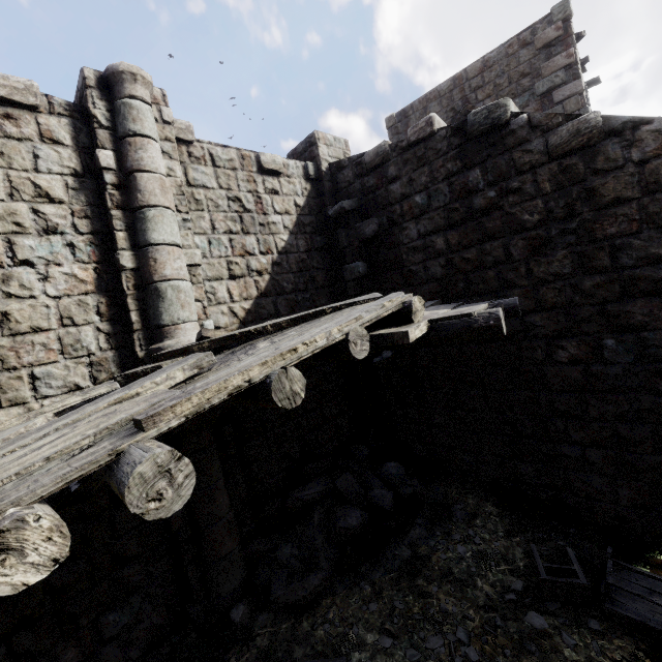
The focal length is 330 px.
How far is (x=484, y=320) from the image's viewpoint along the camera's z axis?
3.47m

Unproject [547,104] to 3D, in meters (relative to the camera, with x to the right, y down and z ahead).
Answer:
(6.42, -6.69, 9.80)

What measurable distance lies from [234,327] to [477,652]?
632cm

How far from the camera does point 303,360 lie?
11.5 ft

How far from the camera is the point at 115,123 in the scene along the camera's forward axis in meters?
5.52

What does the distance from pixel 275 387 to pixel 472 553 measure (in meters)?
5.64

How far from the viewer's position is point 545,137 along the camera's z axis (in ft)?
17.5

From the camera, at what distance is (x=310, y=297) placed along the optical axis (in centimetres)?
830

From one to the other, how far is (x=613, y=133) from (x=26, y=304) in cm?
880

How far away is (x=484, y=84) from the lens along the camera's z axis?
10750 millimetres

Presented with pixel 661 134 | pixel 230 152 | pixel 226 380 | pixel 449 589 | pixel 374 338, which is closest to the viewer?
pixel 226 380

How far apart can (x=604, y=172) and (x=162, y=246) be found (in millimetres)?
6945

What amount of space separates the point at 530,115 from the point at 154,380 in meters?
6.75

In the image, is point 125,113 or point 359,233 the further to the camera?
point 359,233

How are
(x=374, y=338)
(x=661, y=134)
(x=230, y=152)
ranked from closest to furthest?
(x=374, y=338), (x=661, y=134), (x=230, y=152)

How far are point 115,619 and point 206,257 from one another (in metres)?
6.10

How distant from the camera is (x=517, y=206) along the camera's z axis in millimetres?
5770

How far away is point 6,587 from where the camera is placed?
1296 millimetres

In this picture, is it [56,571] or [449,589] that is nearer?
[56,571]

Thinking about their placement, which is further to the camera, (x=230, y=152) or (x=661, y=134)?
(x=230, y=152)

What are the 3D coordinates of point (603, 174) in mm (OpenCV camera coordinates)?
(4059, -2334, 4930)

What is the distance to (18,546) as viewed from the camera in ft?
4.33

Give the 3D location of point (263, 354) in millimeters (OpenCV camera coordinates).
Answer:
(-568, 195, 2775)
